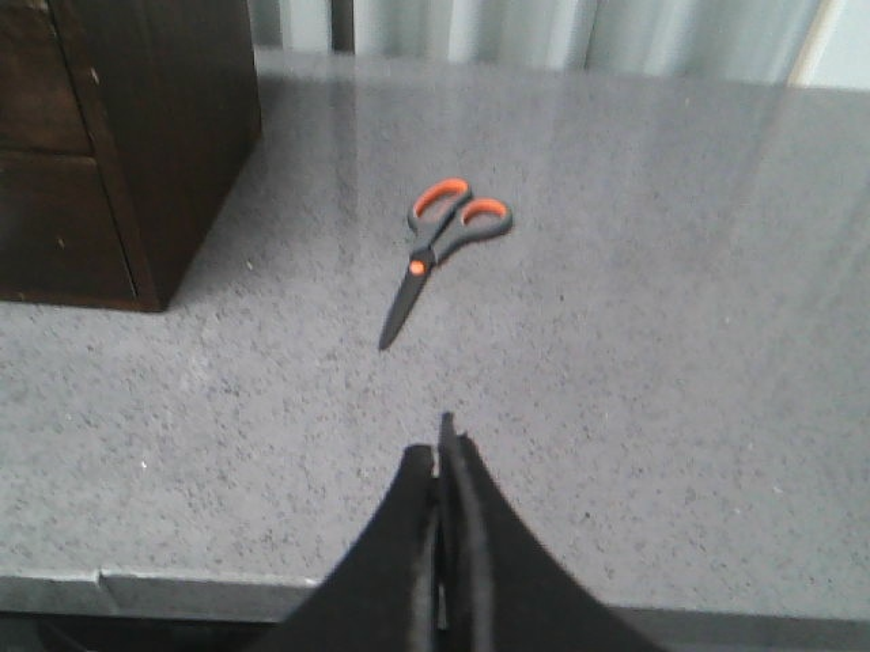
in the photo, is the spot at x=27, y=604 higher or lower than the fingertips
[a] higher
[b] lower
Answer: b
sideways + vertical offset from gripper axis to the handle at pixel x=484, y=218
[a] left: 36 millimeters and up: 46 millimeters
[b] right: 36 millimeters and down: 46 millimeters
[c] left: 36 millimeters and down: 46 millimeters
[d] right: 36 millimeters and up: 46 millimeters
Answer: b
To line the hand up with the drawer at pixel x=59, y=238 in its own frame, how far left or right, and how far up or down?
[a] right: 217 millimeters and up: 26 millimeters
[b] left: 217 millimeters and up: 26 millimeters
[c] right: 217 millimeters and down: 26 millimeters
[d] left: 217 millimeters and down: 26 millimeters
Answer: d
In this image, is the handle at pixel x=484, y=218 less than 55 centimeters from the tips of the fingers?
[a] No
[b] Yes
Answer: b
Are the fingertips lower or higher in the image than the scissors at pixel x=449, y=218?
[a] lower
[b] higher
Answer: a
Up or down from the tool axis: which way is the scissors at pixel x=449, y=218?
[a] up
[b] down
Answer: b
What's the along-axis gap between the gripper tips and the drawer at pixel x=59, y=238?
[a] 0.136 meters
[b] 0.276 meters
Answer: b
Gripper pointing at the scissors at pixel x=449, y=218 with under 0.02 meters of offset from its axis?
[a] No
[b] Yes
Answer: a
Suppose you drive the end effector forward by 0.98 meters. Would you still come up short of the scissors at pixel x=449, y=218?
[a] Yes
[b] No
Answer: b
